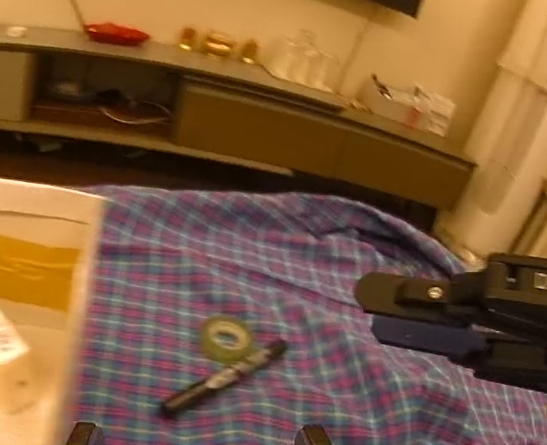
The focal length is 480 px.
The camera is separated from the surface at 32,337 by 31.6 cm.
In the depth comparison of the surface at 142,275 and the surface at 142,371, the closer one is the surface at 142,371.
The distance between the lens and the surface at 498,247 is 196.5 cm.
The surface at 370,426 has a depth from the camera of 34.0 cm.
